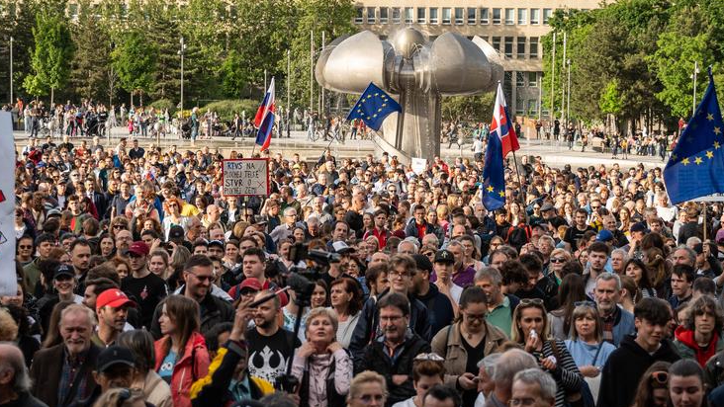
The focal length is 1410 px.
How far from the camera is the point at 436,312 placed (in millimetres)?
11274

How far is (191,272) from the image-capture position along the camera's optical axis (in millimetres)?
10810

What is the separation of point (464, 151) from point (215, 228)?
56.3m

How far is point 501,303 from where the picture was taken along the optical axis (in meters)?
11.1

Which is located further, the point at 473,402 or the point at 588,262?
the point at 588,262

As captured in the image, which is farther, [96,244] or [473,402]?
[96,244]

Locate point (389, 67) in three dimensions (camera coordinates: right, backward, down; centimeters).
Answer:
(81, -4207, -406)

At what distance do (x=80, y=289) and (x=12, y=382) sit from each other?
544 cm

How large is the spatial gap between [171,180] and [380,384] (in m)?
21.8

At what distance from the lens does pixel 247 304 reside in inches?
349

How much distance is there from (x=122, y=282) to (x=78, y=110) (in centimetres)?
6420

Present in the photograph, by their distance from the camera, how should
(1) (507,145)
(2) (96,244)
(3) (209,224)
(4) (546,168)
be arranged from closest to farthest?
(2) (96,244)
(3) (209,224)
(1) (507,145)
(4) (546,168)

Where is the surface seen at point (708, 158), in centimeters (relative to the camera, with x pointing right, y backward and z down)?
(407, -1638, -53)

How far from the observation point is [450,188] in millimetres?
27206

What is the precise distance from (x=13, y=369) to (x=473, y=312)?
323 centimetres

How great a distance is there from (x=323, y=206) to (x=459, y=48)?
2044 cm

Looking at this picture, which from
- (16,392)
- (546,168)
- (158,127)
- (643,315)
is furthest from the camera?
(158,127)

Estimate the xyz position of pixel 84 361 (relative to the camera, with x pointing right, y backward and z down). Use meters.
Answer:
(-1.66, -8.49, 0.94)

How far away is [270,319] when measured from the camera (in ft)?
29.6

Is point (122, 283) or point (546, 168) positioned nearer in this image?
point (122, 283)

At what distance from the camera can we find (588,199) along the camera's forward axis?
26.5m

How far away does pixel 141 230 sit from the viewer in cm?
1805

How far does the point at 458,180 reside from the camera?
33065 millimetres
